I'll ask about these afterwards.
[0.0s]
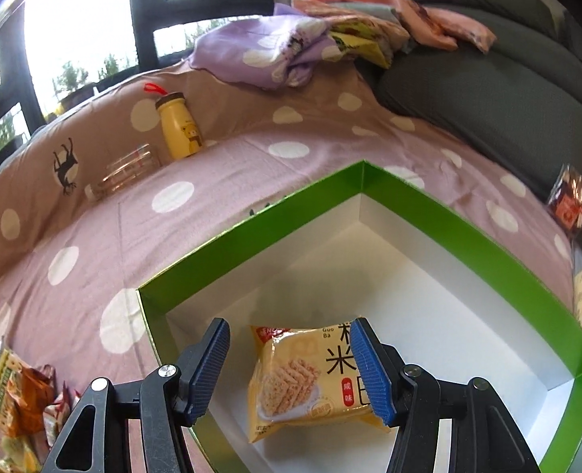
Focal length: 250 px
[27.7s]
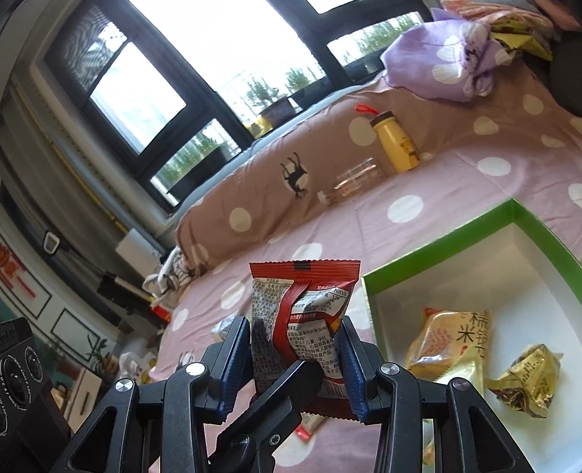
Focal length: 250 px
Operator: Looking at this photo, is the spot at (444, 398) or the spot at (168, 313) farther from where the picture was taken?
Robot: spot at (168, 313)
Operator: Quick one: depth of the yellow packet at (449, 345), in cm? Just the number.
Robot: 17.3
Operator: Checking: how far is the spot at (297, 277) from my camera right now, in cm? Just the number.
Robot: 12.2
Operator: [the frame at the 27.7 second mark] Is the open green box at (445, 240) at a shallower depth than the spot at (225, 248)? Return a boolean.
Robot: true
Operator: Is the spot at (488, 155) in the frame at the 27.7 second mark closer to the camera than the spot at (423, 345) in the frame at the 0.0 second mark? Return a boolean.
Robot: false
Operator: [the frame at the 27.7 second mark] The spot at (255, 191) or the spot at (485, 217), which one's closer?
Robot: spot at (485, 217)
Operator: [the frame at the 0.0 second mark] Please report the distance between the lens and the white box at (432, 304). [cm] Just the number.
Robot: 17.9
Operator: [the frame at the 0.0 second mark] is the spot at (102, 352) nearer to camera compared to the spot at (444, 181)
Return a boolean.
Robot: true
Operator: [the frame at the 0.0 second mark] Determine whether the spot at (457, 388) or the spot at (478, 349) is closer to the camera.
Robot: spot at (457, 388)
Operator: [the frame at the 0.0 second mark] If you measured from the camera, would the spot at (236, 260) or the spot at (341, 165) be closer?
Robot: spot at (236, 260)
